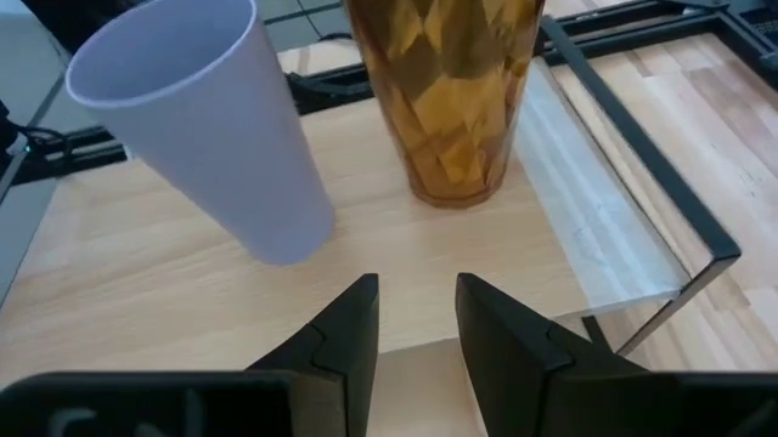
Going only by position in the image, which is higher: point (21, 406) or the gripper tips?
the gripper tips
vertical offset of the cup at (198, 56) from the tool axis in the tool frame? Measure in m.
0.064 m up
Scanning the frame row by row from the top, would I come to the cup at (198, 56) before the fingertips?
yep
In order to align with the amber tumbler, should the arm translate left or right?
right
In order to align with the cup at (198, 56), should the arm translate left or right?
left
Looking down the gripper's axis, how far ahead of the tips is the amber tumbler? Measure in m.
roughly 0.068 m
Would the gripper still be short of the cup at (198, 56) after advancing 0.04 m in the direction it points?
yep
